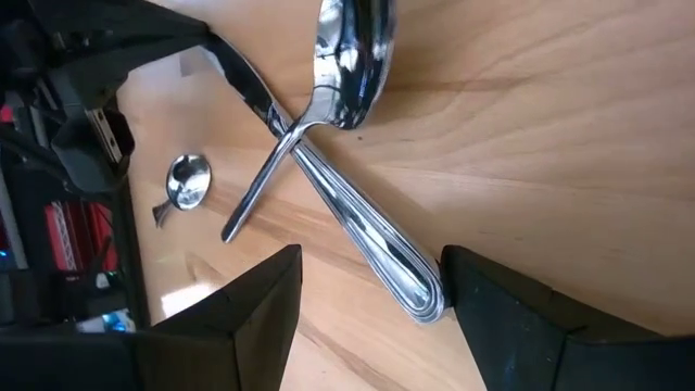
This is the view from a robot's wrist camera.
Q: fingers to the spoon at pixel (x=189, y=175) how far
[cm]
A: about 16.3 centimeters
